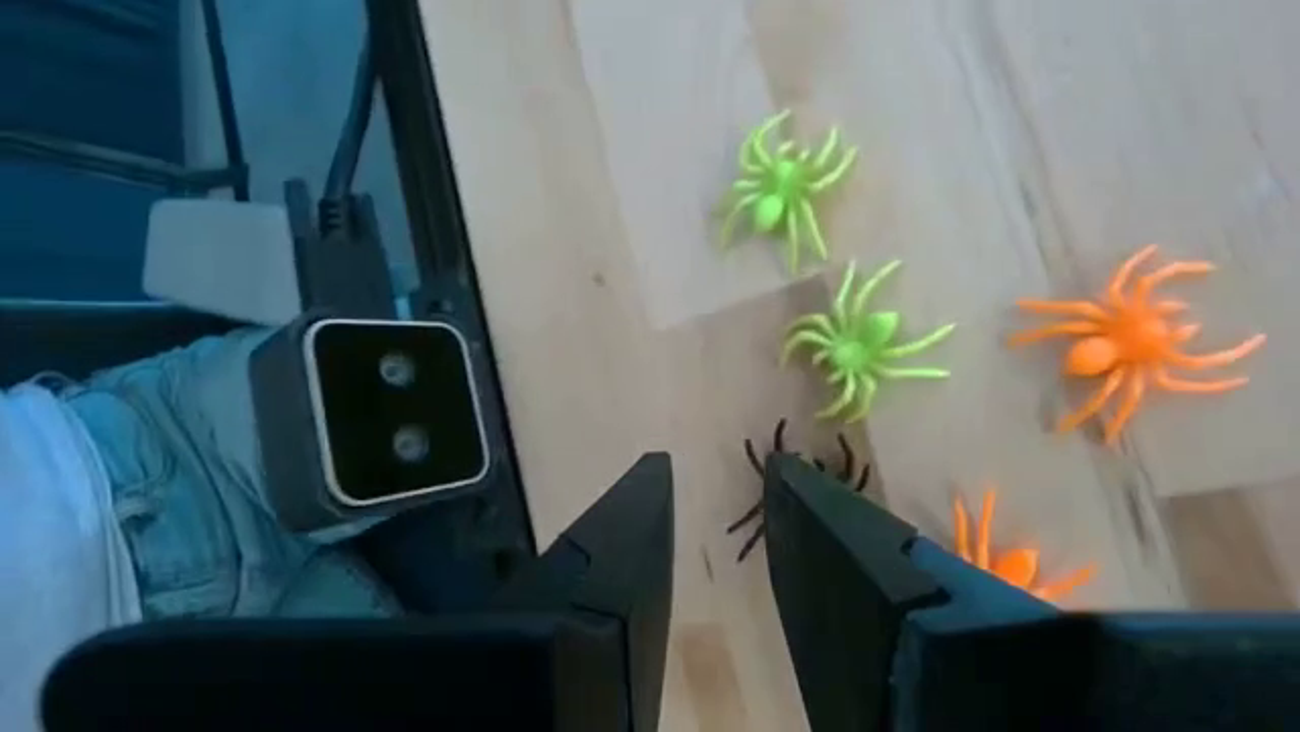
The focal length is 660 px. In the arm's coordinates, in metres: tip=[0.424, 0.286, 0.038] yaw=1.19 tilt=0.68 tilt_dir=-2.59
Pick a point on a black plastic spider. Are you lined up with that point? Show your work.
Black plastic spider: at (778, 438)
Where the gripper would land if it went straight down: (803, 457)
Gap right in the image: about -0.005 m
Gap up in the image: about 0.004 m
Image right, in the arm's axes = (cos(yaw), sin(yaw)) = (cos(1.19), sin(1.19)) = (0.372, 0.928)
Image up, in the arm's axes = (-sin(yaw), cos(yaw)) = (-0.928, 0.372)
Move = gap right * image right + gap up * image up = -0.005 * (0.372, 0.928) + 0.004 * (-0.928, 0.372) = (-0.006, -0.003) m
Goal = tip + move = (0.424, 0.286) + (-0.006, -0.003) = (0.418, 0.283) m
Distance to move = sqrt((-0.006)^2 + (-0.003)^2) = 0.007 m
Lined up (within 0.02 m)? 0.007 < 0.02, so yes
